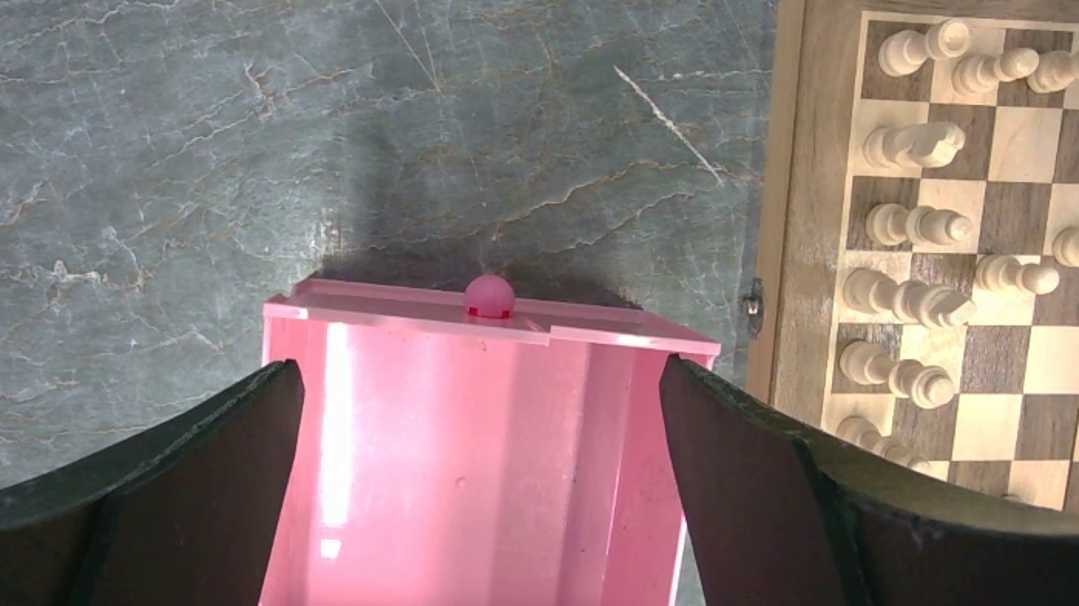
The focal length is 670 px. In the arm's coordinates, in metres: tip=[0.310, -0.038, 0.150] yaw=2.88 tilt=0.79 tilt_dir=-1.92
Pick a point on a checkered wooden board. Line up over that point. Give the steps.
Checkered wooden board: pixel (1030, 437)
Where the gripper would land: (465, 331)
Gap right in the image ≈ 0.254 m
Gap up in the image ≈ -0.060 m
Image right, in the arm's axes = (cos(yaw), sin(yaw)) = (cos(2.88), sin(2.88)) = (-0.966, 0.259)
Image up, in the arm's axes = (-sin(yaw), cos(yaw)) = (-0.259, -0.966)
Move = gap right · image right + gap up · image up = 0.254 · (-0.966, 0.259) + (-0.060) · (-0.259, -0.966) = (-0.230, 0.124) m
New position = tip + move = (0.310, -0.038) + (-0.230, 0.124) = (0.080, 0.086) m
Distance to move = √((-0.230)² + 0.124²) = 0.261 m
Lined up before the move (within 0.02 m)? 0.261 ≥ 0.02, so no
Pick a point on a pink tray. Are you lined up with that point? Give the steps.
Pink tray: pixel (480, 540)
Where the gripper would land: (465, 331)
Gap right in the image ≈ 0.010 m
Gap up in the image ≈ -0.106 m
Image right, in the arm's axes = (cos(yaw), sin(yaw)) = (cos(2.88), sin(2.88)) = (-0.966, 0.259)
Image up, in the arm's axes = (-sin(yaw), cos(yaw)) = (-0.259, -0.966)
Move = gap right · image right + gap up · image up = 0.010 · (-0.966, 0.259) + (-0.106) · (-0.259, -0.966) = (0.018, 0.105) m
New position = tip + move = (0.310, -0.038) + (0.018, 0.105) = (0.328, 0.067) m
Distance to move = √(0.018² + 0.105²) = 0.107 m
Lined up (within 0.02 m)? 0.107 ≥ 0.02, so no
